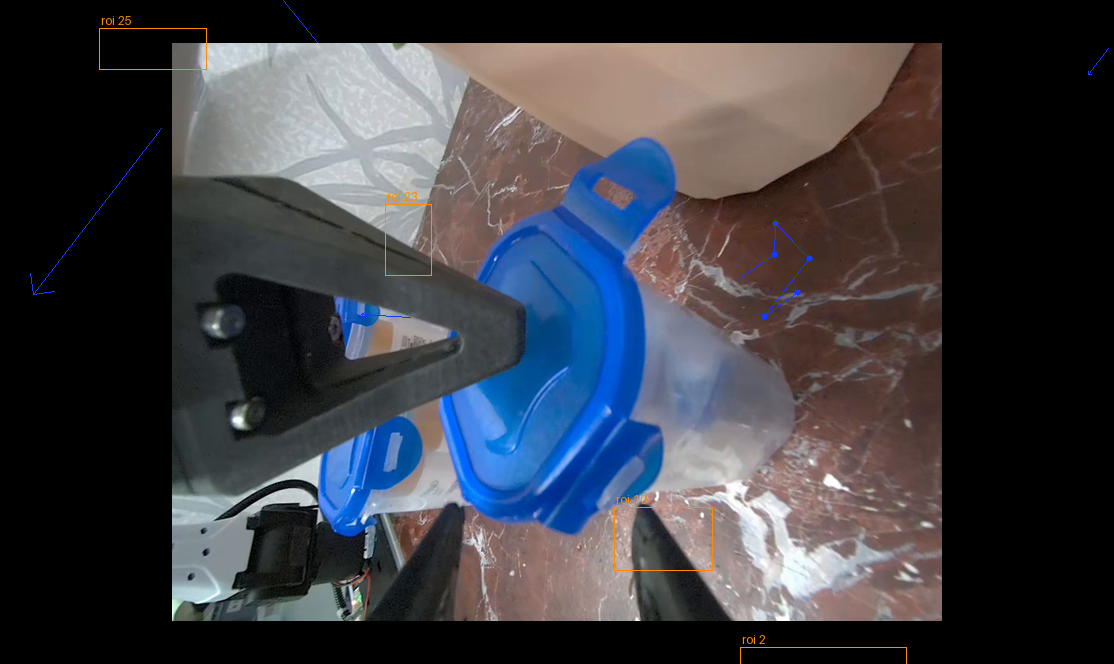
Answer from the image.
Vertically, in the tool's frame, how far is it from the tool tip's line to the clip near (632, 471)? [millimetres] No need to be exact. 16 mm up
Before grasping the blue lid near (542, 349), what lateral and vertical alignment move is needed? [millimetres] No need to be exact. 1 mm to the left, then 33 mm up
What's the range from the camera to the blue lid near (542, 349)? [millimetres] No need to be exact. 102 mm
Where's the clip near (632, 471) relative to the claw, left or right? right
